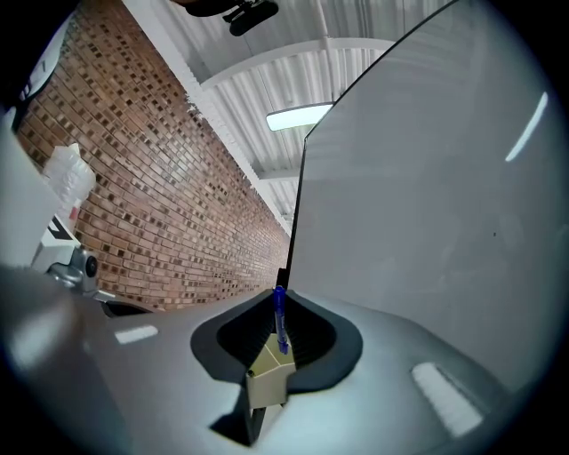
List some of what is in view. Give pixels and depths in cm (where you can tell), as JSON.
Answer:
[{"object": "marker", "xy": [280, 314], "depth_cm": 9.8}, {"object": "whiteboard", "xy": [427, 196]}]

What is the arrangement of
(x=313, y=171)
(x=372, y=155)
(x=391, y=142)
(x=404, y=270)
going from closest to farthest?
(x=404, y=270), (x=391, y=142), (x=372, y=155), (x=313, y=171)

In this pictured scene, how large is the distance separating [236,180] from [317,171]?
1665mm

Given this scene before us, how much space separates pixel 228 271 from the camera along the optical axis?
1667 millimetres

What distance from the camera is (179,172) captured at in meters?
0.966

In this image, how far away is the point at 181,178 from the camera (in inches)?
39.37

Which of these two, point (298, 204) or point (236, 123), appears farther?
point (236, 123)

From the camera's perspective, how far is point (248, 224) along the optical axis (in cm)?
210.9

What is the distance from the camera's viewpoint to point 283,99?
1.291 meters

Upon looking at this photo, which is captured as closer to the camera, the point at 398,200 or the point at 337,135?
the point at 398,200

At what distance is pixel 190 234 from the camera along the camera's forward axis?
113.3 cm

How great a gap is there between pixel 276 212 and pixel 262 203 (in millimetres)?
648

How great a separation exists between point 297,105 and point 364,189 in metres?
1.824

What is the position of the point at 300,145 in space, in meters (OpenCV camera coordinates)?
(0.254, -1.248, 1.906)

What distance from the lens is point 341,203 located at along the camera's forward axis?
0.247m

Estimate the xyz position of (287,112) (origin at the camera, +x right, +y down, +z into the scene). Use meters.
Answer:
(0.029, -1.088, 1.070)

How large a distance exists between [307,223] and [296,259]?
97 millimetres

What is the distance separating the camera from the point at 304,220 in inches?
14.05
